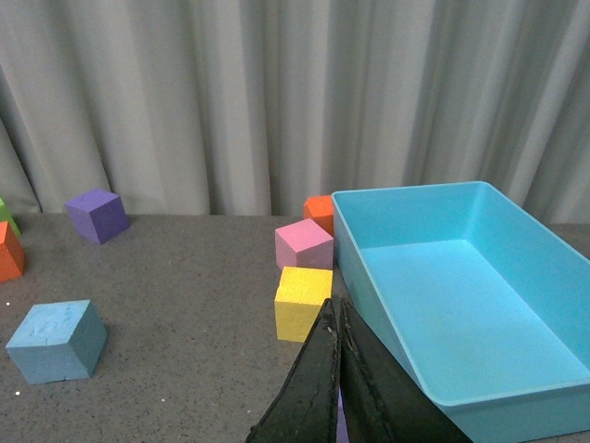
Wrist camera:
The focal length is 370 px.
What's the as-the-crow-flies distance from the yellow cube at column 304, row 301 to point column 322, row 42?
373 mm

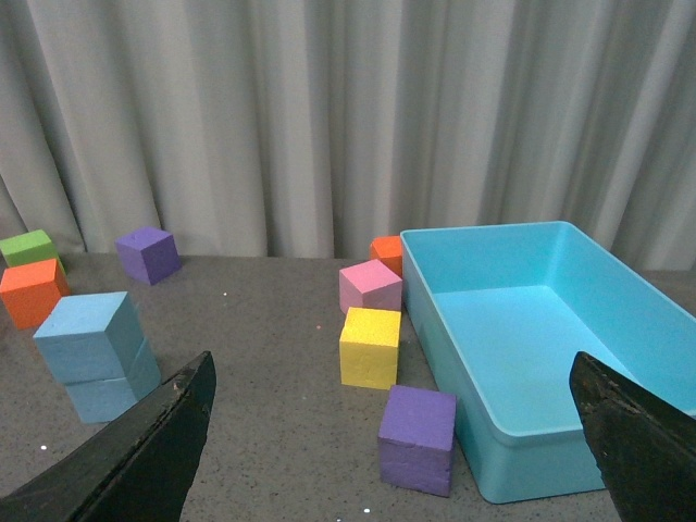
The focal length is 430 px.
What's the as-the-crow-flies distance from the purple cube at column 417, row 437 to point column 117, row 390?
281 mm

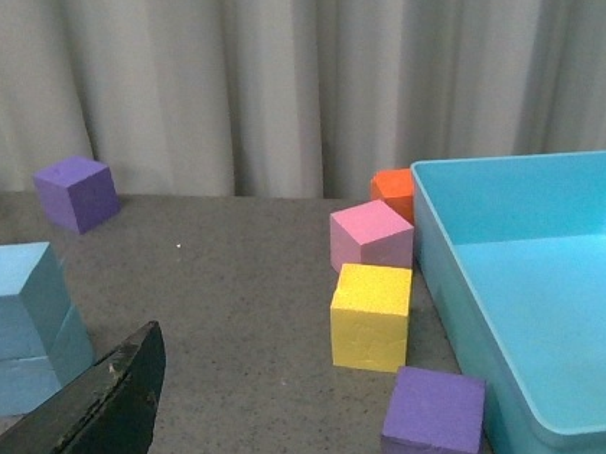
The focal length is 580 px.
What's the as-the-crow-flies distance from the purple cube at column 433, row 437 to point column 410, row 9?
448 mm

